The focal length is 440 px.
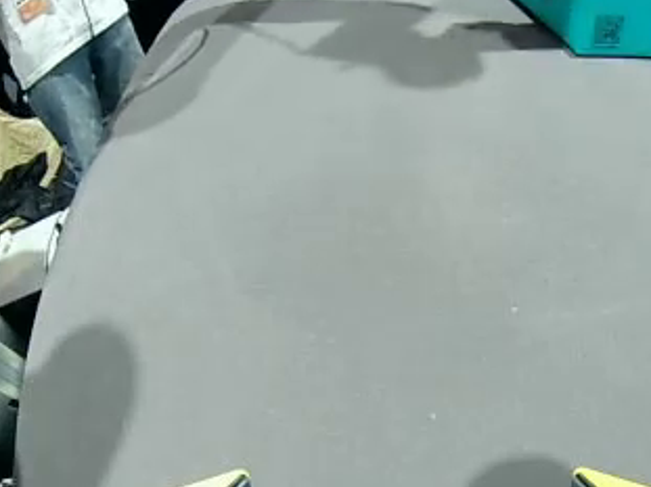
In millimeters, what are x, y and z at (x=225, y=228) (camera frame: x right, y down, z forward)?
(-85, -14, 371)

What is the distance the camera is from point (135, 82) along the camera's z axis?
2.144 feet

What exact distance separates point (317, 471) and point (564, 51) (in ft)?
1.733

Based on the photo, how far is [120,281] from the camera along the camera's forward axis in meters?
0.368

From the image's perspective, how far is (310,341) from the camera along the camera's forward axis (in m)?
0.284

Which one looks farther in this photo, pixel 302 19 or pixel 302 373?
pixel 302 19

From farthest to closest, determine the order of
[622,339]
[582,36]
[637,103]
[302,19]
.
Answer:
[302,19] → [582,36] → [637,103] → [622,339]

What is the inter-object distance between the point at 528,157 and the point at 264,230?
0.748 feet

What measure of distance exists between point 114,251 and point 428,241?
0.290 meters

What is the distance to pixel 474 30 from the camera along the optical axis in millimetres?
518

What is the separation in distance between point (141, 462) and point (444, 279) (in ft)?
0.802

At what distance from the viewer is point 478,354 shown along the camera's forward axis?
0.821ft

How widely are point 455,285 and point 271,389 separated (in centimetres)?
13.9

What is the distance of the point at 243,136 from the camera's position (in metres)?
0.452

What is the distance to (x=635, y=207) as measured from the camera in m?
0.291

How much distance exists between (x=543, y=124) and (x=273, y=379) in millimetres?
325

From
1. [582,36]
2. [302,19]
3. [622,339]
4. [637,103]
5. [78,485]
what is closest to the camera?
[622,339]

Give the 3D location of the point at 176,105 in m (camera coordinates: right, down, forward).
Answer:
(-0.200, -0.186, 0.547)

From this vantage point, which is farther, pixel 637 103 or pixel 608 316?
pixel 637 103

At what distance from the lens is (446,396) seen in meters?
0.239

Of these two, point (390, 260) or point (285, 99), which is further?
point (285, 99)

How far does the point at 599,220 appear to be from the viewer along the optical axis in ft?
0.953

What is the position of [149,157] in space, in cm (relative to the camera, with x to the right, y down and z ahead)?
(-20.4, -10.4, 48.1)
